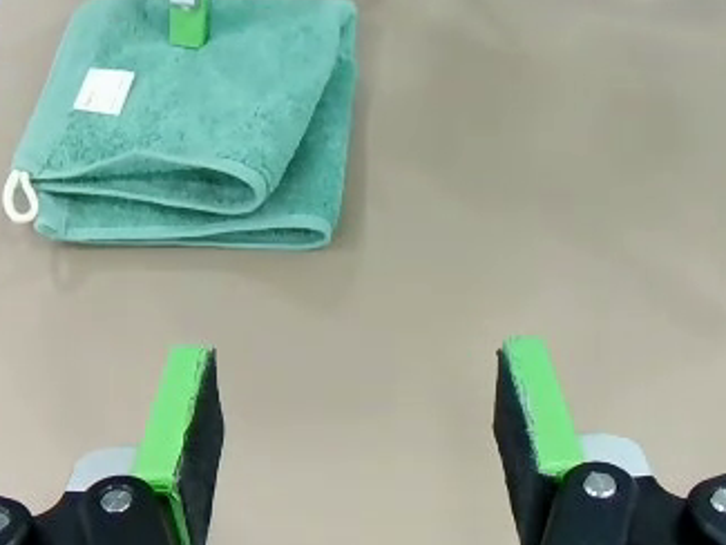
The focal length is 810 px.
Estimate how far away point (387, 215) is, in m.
0.439
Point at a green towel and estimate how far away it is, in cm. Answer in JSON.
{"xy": [222, 153], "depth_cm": 43.0}
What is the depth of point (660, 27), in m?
0.518
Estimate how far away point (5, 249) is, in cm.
43.2
